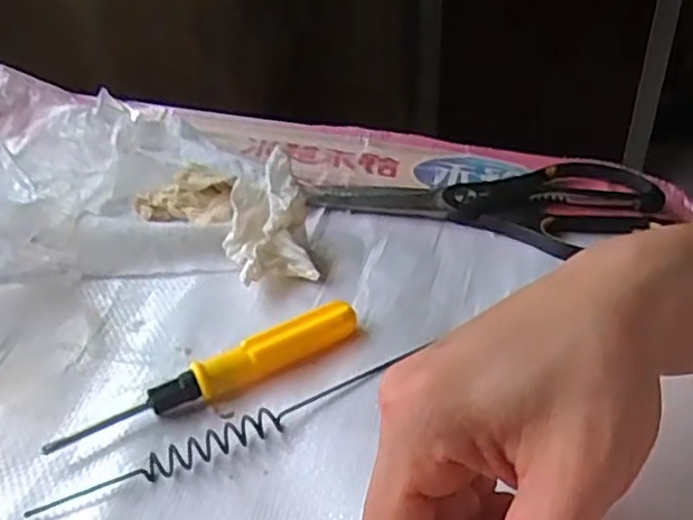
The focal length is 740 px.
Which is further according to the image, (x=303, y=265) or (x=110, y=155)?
(x=110, y=155)

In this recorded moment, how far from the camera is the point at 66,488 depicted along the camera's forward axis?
31.3 cm

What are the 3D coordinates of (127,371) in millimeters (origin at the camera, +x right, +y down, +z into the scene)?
(-104, 53, 361)

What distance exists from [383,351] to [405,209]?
0.117 m

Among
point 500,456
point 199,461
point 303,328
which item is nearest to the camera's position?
point 500,456

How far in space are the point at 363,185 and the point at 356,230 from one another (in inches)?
1.89

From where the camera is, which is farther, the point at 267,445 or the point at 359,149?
the point at 359,149

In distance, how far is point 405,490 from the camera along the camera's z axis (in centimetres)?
21.8

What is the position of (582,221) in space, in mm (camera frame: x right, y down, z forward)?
(139, -23, 425)

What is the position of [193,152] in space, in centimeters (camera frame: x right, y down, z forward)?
(-9.7, -6.8, 47.0)

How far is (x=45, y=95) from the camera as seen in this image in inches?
21.73

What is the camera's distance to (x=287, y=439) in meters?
0.324

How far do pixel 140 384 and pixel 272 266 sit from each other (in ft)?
0.301

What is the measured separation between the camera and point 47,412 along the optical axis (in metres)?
0.347

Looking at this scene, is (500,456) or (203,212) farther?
(203,212)

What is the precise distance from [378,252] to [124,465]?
0.563 feet

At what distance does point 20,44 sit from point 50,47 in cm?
5.4

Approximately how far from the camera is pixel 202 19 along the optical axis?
1526 mm

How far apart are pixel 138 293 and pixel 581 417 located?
269 millimetres

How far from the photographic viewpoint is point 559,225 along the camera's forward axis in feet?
1.380

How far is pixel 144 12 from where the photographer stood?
120.6cm

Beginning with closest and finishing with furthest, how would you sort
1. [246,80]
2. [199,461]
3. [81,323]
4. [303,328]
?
[199,461] → [303,328] → [81,323] → [246,80]

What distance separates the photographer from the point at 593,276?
0.780ft
